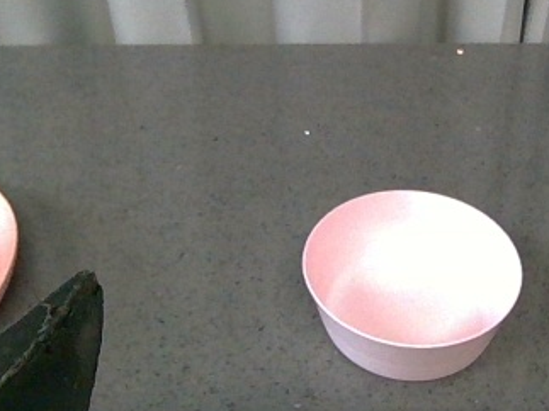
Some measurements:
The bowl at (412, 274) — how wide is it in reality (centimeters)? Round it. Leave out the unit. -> 12
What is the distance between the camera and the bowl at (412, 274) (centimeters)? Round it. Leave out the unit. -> 43
